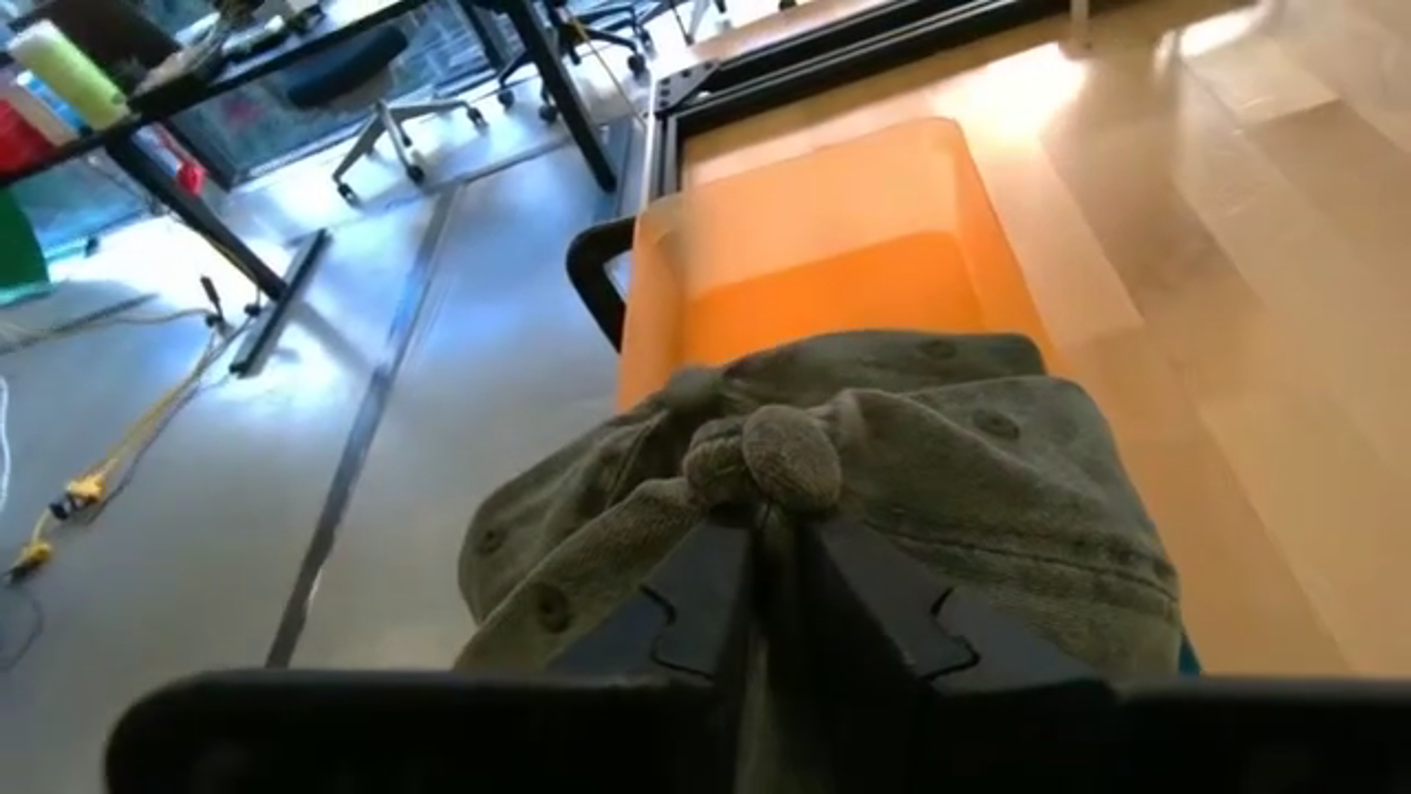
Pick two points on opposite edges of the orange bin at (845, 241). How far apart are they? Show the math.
Physical size ≈ 19.2 cm
Edges: (633, 276), (1006, 241)
Size in the image = √((1006 − 633)² + (276 − 241)²) = 375 px
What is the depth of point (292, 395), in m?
2.228
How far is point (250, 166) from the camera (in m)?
3.434
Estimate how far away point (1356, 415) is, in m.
0.280
